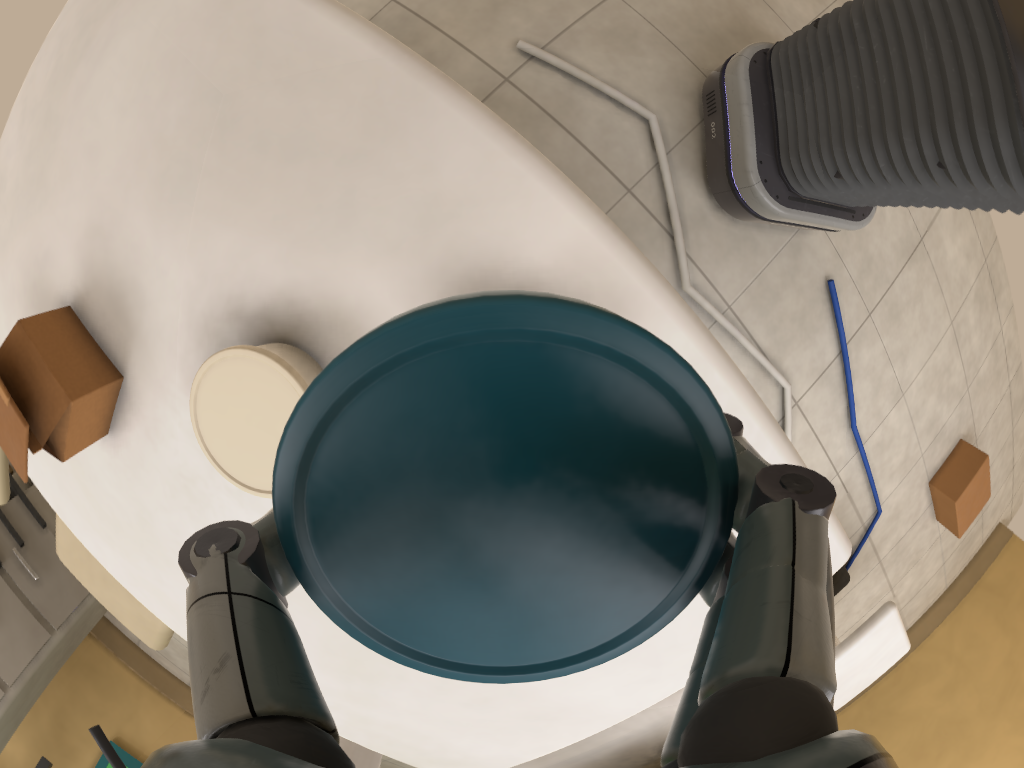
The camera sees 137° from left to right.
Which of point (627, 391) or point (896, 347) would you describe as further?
point (896, 347)

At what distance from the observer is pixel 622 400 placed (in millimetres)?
69

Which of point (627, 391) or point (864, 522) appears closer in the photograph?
point (627, 391)

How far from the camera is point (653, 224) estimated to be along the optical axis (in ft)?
3.50

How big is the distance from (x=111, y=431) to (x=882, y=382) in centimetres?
209.7

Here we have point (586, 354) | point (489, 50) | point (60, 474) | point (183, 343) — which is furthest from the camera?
point (489, 50)

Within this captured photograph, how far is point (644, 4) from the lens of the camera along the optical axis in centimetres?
85.0

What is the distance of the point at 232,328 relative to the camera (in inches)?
12.39

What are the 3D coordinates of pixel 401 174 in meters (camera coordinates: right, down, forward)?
(-0.082, -0.155, 0.282)

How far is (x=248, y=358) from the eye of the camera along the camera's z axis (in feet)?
0.86

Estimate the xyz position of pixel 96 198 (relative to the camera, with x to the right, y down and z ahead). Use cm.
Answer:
(-43.6, -19.5, 26.5)

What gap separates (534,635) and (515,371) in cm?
6.3

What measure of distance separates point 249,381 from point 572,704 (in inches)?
22.46

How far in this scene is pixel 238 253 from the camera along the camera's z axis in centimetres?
29.5

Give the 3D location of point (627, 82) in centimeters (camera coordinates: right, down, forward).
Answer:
(31.6, -82.5, 93.8)

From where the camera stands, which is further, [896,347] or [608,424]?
[896,347]

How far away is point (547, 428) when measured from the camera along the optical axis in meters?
0.07

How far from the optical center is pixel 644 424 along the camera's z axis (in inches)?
2.79

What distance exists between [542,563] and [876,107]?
2.866ft

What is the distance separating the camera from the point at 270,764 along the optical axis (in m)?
0.03

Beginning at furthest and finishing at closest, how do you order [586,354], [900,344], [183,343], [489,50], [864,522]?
[864,522] → [900,344] → [489,50] → [183,343] → [586,354]

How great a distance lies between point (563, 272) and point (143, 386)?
0.43 m

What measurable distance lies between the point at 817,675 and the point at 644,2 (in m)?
1.45
